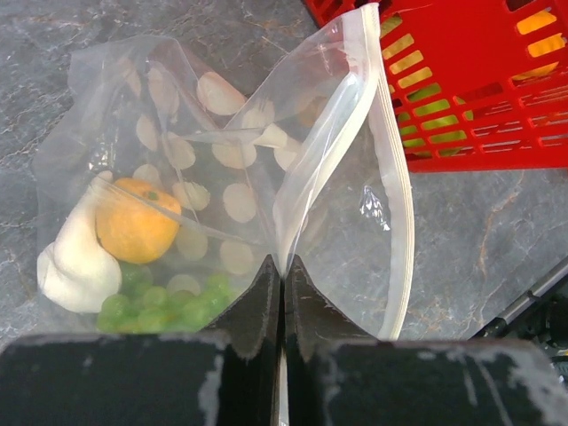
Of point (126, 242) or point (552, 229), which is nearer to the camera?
point (126, 242)

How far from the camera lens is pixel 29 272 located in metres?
0.288

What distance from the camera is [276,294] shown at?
0.105 m

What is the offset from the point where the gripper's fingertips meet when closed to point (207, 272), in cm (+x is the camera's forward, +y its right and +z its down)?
(16.1, -6.2, 2.9)

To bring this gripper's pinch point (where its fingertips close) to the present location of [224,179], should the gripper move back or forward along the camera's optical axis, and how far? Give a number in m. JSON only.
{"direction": "forward", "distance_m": 0.163}

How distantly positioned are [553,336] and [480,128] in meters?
0.327

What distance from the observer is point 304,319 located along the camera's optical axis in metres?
0.086

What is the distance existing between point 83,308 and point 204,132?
165mm

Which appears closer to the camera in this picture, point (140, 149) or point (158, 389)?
point (158, 389)

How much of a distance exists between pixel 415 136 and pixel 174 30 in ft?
0.773

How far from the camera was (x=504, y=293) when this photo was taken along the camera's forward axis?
471mm

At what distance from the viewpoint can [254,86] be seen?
1.189 ft

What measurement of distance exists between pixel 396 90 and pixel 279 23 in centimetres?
13.6

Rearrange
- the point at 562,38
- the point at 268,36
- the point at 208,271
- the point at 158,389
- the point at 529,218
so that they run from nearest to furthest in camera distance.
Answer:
the point at 158,389, the point at 562,38, the point at 208,271, the point at 268,36, the point at 529,218

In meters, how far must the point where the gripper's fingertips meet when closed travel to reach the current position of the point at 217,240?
0.173

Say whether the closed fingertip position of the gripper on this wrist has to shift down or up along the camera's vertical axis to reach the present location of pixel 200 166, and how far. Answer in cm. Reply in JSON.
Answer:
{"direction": "up", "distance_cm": 5.8}

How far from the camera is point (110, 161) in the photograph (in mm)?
312

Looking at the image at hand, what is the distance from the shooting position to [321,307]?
9.4 centimetres

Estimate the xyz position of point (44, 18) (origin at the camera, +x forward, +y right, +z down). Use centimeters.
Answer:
(30.1, -18.8, -15.3)

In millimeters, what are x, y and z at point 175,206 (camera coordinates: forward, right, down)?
(309, -87, -5)

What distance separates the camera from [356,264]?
39.3 cm

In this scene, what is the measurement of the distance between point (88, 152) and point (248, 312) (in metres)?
0.272

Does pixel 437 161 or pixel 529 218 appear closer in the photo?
pixel 437 161

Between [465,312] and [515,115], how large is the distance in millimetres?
267

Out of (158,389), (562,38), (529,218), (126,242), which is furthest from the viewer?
(529,218)

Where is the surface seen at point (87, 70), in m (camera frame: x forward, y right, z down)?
(0.310, -0.159, -0.115)

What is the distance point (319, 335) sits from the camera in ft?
0.249
